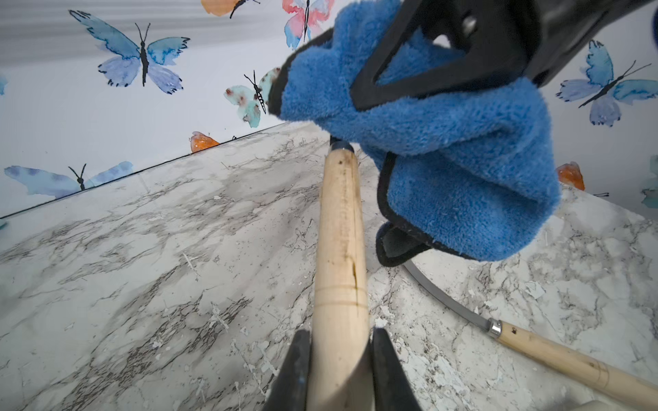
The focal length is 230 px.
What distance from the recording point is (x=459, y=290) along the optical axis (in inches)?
11.12

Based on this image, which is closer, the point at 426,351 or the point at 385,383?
the point at 385,383

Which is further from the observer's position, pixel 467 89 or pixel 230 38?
pixel 230 38

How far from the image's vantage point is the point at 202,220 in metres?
0.33

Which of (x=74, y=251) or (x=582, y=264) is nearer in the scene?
(x=74, y=251)

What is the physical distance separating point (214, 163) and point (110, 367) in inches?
12.22

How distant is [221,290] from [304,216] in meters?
0.14

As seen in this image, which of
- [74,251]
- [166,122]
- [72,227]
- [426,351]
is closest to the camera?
[426,351]

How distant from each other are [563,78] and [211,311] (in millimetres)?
693

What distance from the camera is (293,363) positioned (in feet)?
0.23

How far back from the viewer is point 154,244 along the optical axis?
30.3 cm

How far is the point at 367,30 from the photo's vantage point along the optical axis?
0.383 feet

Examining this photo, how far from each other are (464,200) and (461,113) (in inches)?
1.80

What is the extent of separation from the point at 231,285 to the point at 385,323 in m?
0.18

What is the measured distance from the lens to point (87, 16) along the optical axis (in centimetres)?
31.4

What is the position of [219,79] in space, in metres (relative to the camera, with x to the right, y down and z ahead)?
(-0.222, -0.240, 0.455)

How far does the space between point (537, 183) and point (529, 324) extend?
242 millimetres

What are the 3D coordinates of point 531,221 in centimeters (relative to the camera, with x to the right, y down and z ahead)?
(10.0, 0.6, 11.6)

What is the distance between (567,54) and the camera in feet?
0.29

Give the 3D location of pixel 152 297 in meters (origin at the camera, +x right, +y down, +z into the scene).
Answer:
(-0.199, 0.092, 0.255)

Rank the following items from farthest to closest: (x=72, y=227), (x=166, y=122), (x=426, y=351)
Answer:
(x=166, y=122) → (x=72, y=227) → (x=426, y=351)

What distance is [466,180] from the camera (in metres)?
0.12

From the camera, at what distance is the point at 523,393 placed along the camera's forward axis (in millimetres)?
213
